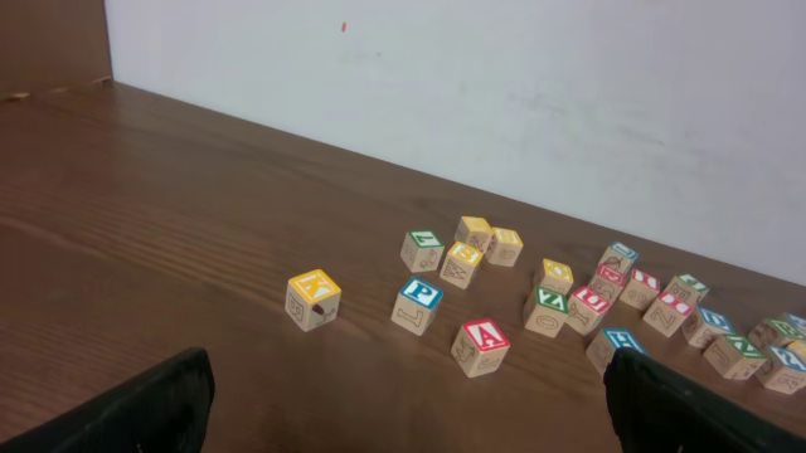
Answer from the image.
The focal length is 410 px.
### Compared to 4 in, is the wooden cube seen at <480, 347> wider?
no

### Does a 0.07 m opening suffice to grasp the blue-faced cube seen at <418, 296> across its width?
yes

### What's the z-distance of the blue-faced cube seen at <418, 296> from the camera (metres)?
It's 0.327 m away.

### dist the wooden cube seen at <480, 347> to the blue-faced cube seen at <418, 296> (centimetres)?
They're about 6.2 cm apart.

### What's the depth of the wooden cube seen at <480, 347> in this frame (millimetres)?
Its depth is about 298 mm.

